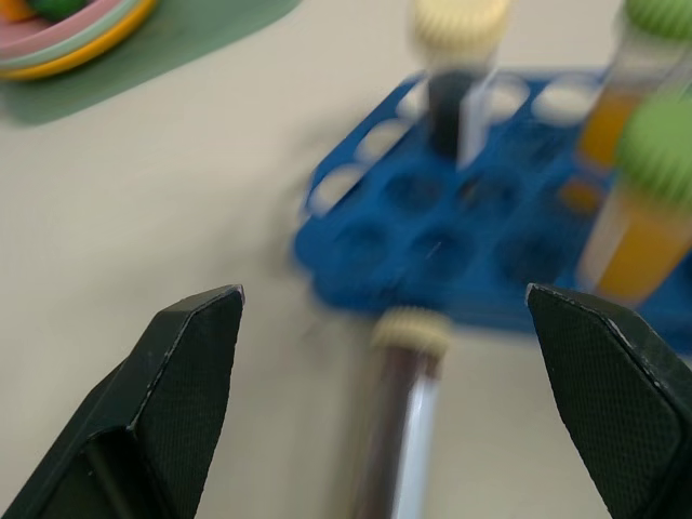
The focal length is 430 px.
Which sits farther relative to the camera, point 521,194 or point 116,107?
point 116,107

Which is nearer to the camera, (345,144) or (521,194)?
(521,194)

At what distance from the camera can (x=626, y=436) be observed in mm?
66

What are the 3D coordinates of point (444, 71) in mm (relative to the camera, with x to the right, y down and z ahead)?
(41, -77, 173)

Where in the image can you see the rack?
(455, 254)

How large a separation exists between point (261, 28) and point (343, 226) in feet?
0.829

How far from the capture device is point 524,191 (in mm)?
193

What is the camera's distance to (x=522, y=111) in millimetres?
216

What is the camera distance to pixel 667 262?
5.22 inches

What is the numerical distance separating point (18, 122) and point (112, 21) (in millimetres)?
123

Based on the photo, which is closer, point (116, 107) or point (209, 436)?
point (209, 436)

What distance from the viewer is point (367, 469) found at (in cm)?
15.7

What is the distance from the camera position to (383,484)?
0.152 meters

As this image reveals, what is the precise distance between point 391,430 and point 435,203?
0.104 m

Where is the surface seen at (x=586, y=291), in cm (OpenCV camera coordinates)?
(9.1, 1.1, 16.0)

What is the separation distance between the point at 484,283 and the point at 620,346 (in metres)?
0.109

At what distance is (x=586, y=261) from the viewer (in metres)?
0.156

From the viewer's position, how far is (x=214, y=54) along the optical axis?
36.4cm
